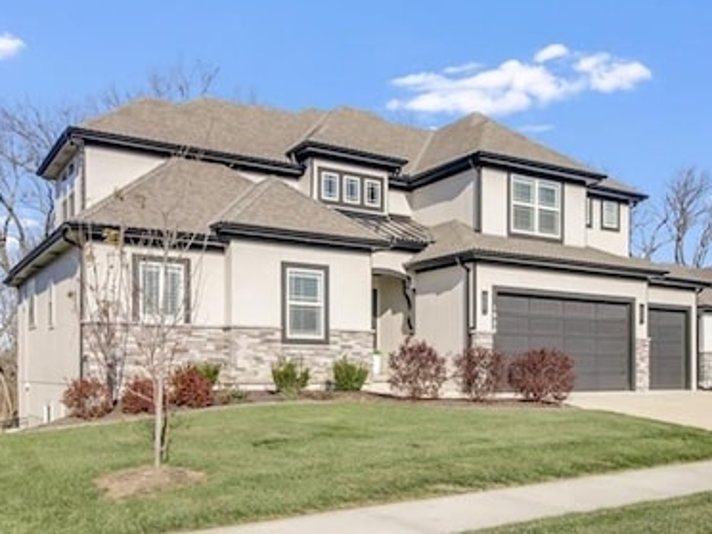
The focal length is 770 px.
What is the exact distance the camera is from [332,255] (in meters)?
18.6

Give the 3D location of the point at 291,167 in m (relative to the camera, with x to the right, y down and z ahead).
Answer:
(-1.82, -2.84, 22.16)

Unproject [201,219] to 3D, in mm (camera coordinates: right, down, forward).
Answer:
(-3563, -1101, 17954)

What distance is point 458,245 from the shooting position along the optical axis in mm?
20197

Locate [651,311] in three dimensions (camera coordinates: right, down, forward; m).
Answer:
(9.52, 1.42, 24.42)

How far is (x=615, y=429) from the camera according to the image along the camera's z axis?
12.8m

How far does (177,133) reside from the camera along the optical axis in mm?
21316

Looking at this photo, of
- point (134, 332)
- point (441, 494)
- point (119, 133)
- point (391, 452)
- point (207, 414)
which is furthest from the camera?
point (119, 133)

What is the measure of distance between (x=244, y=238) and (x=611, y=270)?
36.0 feet

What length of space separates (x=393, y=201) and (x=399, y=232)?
2892 mm

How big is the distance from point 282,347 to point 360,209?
6345 millimetres

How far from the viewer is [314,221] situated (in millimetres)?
18702

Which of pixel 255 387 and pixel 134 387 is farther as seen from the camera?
pixel 255 387

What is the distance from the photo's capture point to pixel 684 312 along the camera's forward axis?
82.8 ft

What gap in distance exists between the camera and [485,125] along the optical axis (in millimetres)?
24391

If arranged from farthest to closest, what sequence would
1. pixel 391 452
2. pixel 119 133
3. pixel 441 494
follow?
pixel 119 133, pixel 391 452, pixel 441 494

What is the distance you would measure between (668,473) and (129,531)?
684cm

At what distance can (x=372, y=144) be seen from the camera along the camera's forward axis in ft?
79.3

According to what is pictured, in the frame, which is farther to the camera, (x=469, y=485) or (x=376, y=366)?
(x=376, y=366)

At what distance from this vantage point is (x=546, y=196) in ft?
77.4

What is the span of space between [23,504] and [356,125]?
743 inches

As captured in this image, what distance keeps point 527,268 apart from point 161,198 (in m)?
9.63

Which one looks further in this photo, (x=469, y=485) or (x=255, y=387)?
(x=255, y=387)
